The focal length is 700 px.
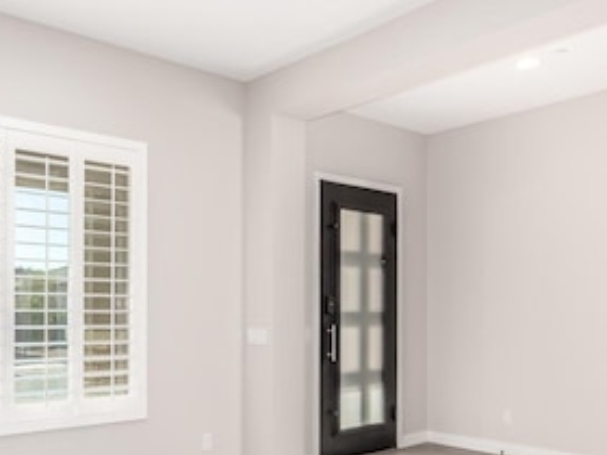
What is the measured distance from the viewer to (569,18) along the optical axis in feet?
11.5

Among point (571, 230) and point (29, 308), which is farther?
point (571, 230)

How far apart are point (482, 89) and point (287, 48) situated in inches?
68.8

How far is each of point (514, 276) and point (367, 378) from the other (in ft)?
5.02

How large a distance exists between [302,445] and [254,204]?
5.87 ft

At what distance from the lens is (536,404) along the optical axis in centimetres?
584

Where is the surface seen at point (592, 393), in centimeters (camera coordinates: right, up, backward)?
(225, -131, -551)

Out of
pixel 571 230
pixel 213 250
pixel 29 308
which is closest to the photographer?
pixel 29 308

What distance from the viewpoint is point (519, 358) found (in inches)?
236

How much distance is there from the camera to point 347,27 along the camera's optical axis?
4310mm

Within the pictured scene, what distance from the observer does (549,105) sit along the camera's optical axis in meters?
6.01

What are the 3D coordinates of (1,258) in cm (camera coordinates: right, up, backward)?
(-170, -18, -380)

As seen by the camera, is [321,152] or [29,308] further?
[321,152]

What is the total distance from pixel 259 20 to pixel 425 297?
3439 mm

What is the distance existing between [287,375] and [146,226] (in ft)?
4.81

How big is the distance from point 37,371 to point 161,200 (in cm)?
139

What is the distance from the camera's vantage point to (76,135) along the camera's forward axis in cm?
424

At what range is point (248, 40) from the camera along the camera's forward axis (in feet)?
14.7

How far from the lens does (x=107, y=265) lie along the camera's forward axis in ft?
14.1

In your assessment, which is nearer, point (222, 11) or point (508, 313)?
point (222, 11)

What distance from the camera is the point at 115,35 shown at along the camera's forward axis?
437cm

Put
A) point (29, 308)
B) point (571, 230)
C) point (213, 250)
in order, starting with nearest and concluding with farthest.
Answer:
point (29, 308) < point (213, 250) < point (571, 230)

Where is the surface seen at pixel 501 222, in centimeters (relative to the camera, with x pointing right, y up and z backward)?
(171, 2, -625)
